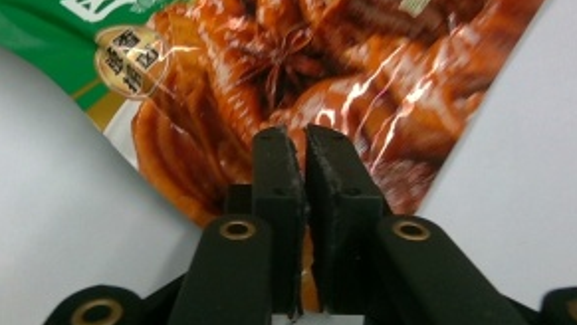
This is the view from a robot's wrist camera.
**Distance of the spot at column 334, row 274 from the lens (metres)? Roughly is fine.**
about 0.08 metres

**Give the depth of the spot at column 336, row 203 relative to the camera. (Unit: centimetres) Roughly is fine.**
about 8 centimetres

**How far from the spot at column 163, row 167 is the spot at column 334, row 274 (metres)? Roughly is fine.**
about 0.07 metres

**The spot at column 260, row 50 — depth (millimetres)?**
about 136 millimetres

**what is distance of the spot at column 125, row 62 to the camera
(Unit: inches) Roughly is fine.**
about 5 inches

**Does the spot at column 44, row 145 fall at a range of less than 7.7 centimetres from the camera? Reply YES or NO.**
NO

